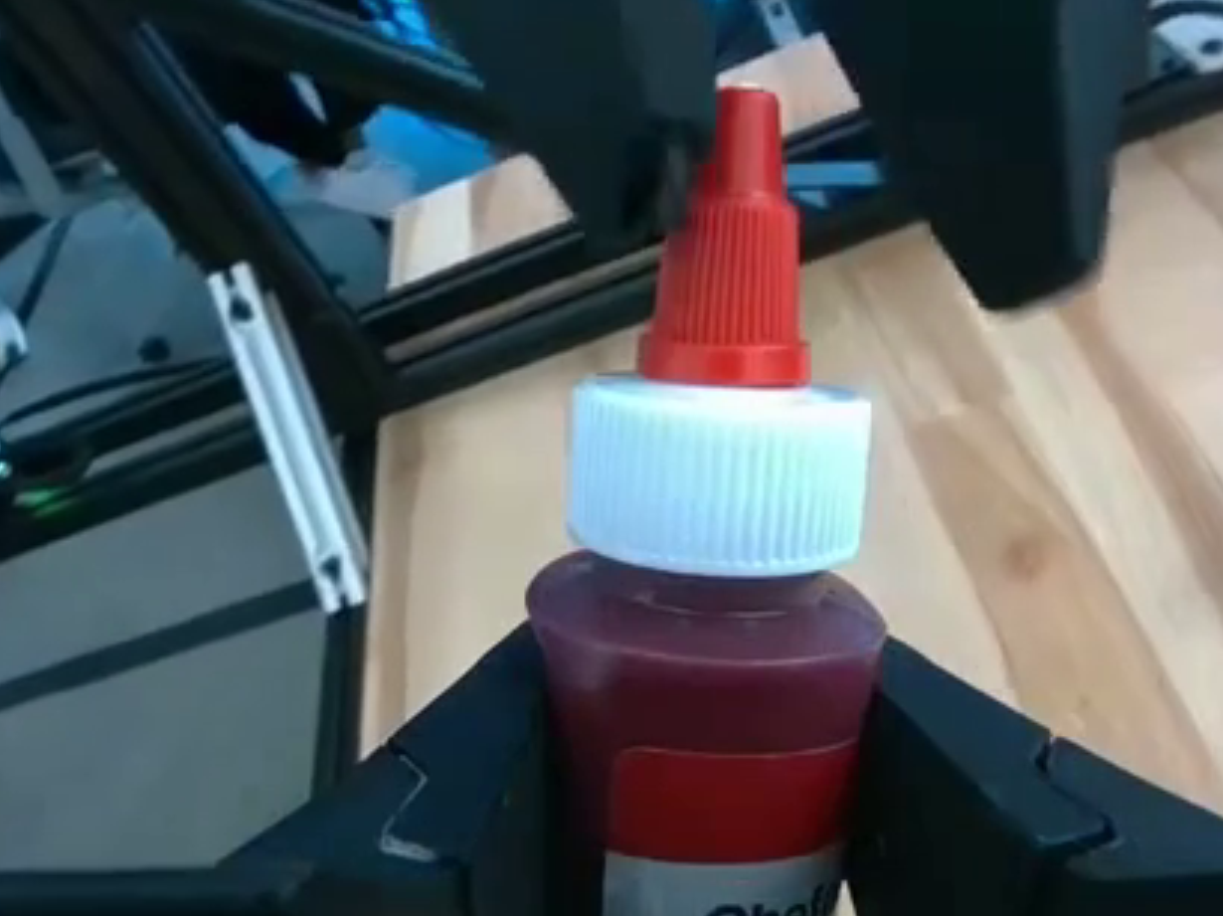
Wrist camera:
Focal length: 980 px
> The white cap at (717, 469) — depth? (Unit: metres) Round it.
0.08 m or so.
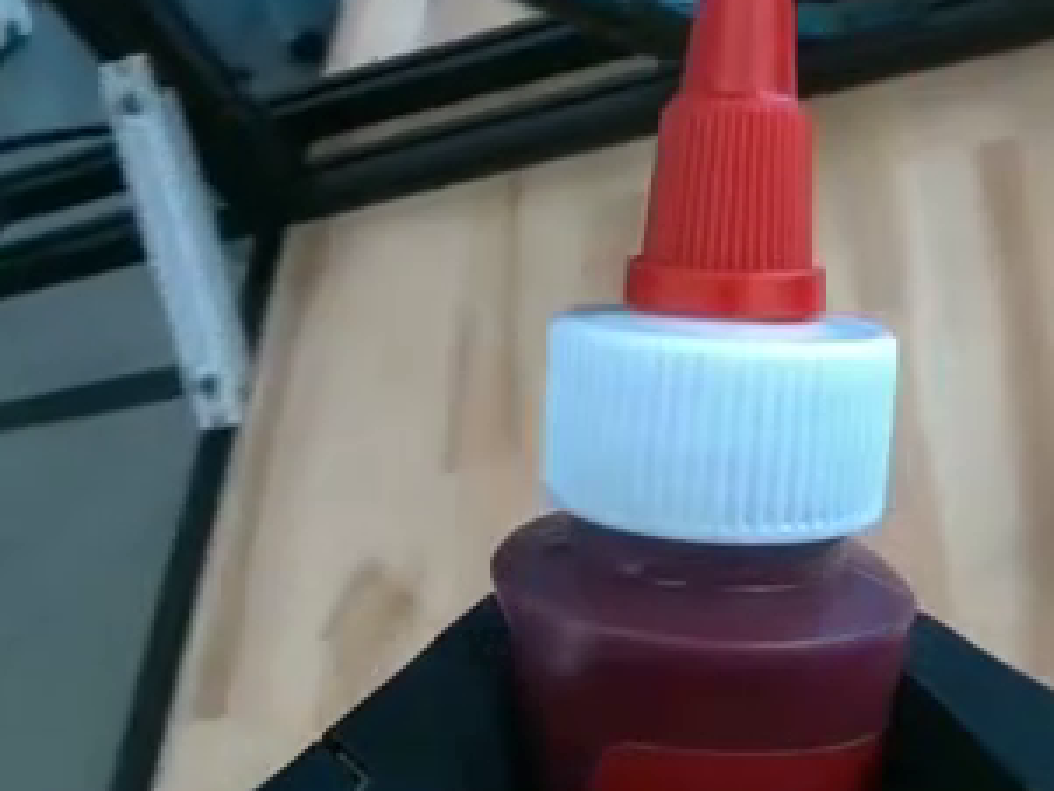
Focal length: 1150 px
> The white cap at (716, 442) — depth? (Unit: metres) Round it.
0.08 m or so.
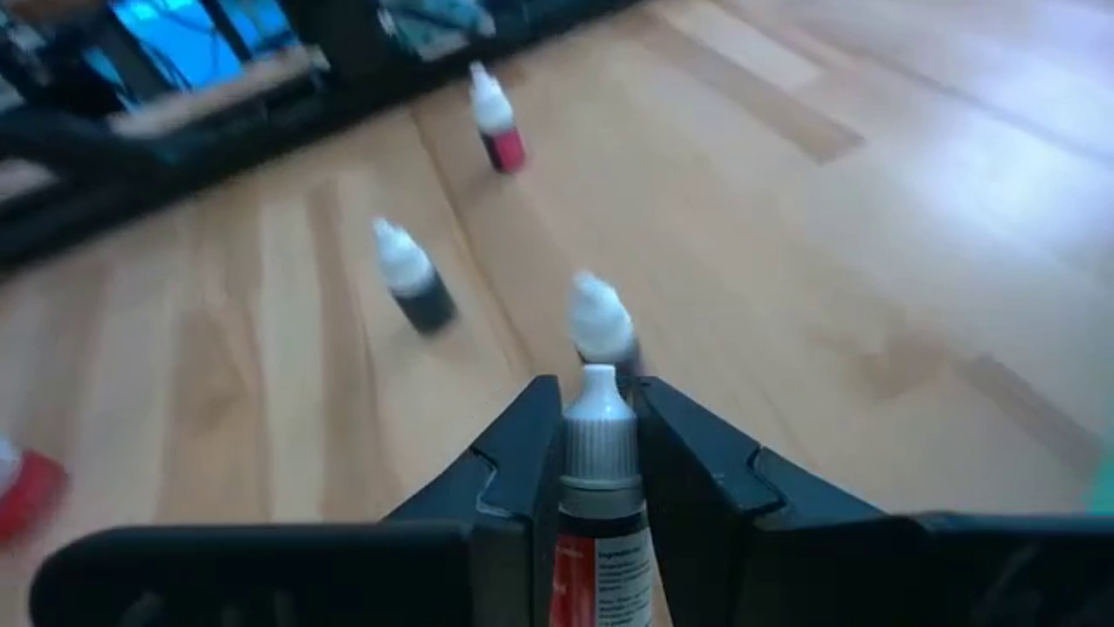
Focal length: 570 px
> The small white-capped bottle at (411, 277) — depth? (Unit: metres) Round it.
0.20 m or so.
